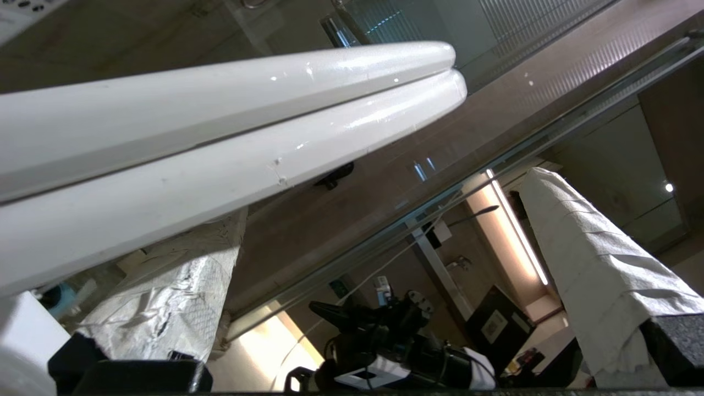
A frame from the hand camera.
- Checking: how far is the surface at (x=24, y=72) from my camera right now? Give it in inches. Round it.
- 32 in.
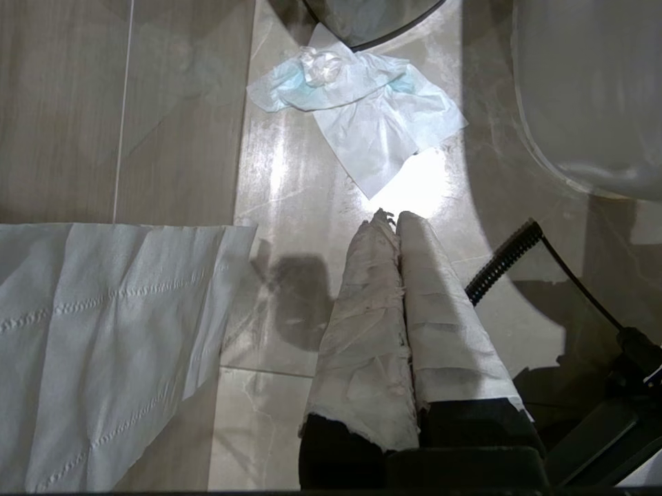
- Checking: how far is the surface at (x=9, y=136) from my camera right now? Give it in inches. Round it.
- 9 in.
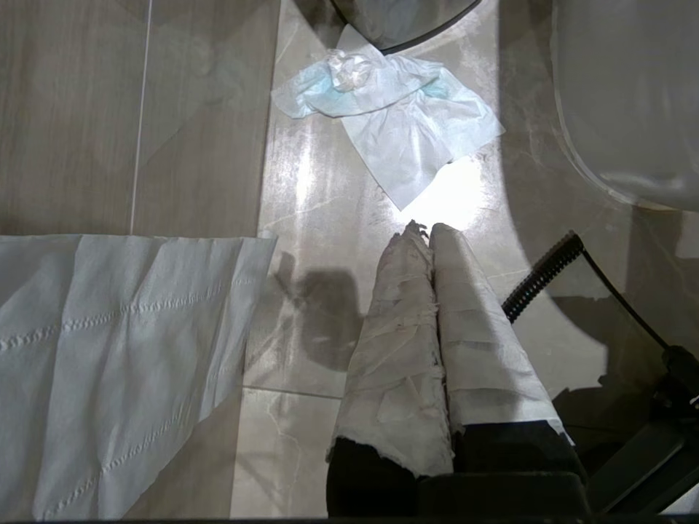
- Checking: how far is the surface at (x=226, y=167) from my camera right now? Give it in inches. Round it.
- 19 in.
